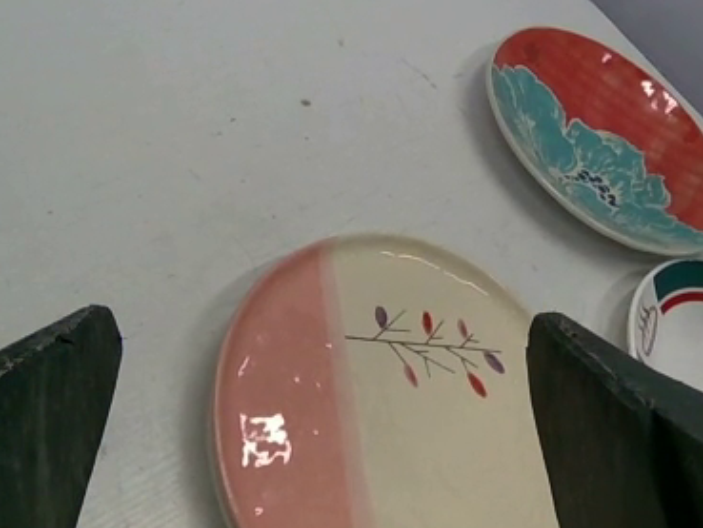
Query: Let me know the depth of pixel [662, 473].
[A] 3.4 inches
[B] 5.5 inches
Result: A
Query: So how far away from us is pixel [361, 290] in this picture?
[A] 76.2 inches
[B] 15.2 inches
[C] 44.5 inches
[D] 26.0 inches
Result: B
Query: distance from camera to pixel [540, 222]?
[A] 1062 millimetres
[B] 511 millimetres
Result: B
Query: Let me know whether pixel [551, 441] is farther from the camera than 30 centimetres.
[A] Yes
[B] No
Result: B
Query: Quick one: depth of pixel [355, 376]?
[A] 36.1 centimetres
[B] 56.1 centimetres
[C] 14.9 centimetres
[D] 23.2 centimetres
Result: A
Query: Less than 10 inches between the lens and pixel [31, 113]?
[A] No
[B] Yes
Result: A
